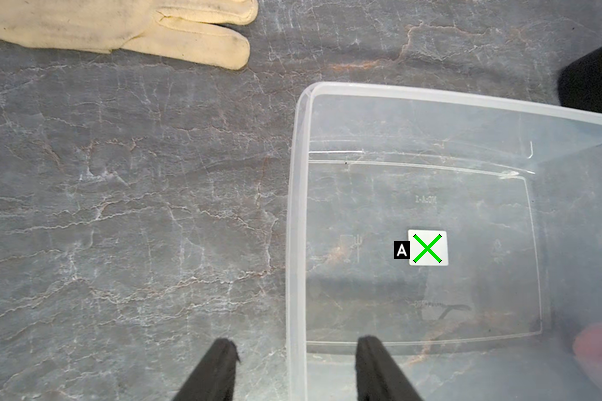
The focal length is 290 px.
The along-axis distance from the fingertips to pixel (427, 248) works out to 16 cm.
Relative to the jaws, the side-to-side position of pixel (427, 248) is 13 cm right.
